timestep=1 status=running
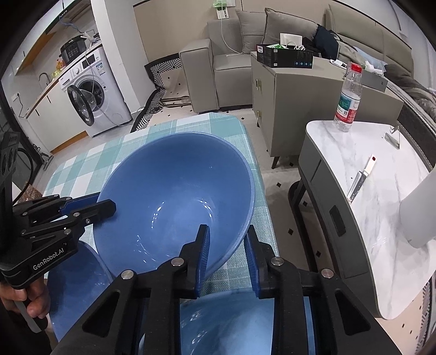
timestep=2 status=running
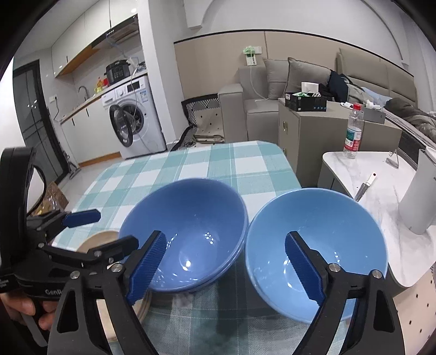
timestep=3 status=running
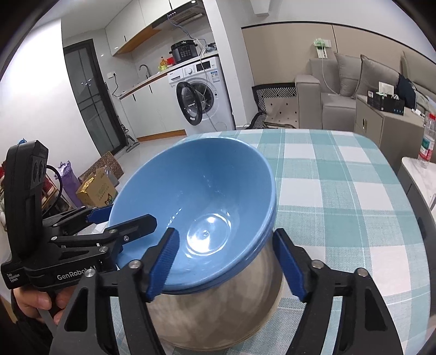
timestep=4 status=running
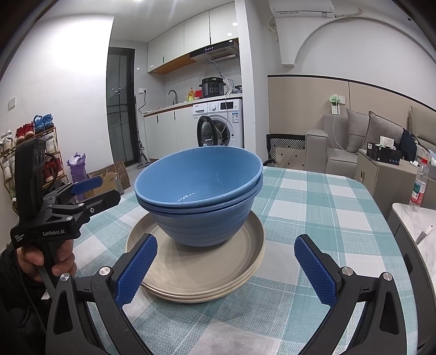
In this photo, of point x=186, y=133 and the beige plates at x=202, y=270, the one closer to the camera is the beige plates at x=202, y=270.
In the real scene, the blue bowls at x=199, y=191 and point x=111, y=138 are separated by 2.589 m, point to point.
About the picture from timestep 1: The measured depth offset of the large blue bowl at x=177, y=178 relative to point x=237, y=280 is 0.040 m.
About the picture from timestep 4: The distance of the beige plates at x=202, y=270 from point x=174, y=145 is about 2.350 m.
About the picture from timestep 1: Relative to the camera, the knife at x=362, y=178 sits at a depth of 0.311 m.
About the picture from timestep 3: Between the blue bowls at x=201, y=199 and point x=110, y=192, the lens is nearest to the blue bowls at x=201, y=199.
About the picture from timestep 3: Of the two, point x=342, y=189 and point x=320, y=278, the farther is point x=342, y=189.
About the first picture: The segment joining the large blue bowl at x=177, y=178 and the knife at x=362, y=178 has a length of 0.416 m.
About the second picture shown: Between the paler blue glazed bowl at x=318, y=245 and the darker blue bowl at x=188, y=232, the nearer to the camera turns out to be the paler blue glazed bowl.
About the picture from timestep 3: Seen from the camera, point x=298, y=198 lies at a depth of 0.268 m.
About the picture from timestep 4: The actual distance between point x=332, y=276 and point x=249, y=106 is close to 1.718 m.
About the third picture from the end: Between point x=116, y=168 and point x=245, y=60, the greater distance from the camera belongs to point x=245, y=60.
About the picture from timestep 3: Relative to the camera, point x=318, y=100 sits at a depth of 0.944 m.
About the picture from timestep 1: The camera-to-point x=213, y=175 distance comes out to 0.192 m.
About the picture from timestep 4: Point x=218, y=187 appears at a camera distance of 0.275 m.
